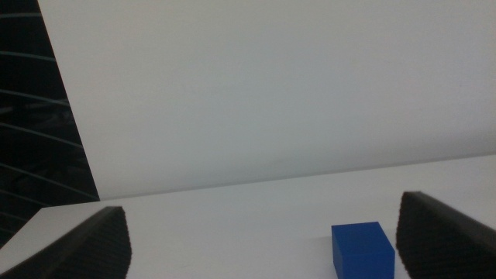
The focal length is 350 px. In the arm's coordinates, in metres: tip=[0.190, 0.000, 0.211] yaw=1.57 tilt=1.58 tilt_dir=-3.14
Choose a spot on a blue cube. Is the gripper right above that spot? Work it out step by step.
Blue cube: pixel (362, 248)
Where the gripper would land: below the image
Offset right in the image ≈ 0.089 m
Offset up in the image ≈ 0.173 m
Image right, in the arm's axes = (cos(yaw), sin(yaw)) = (cos(1.57), sin(1.57)) = (0.001, 1.000)
Image up, in the arm's axes = (-sin(yaw), cos(yaw)) = (-1.000, 0.001)
Move = offset right × image right + offset up × image up = 0.089 × (0.001, 1.000) + 0.173 × (-1.000, 0.001) = (-0.173, 0.089) m
New position = tip + move = (0.190, 0.000) + (-0.173, 0.089) = (0.017, 0.089) m
Length of the move = √((-0.173)² + 0.089²) = 0.195 m
Lined up (within 0.02 m)? 0.195 ≥ 0.02, so no
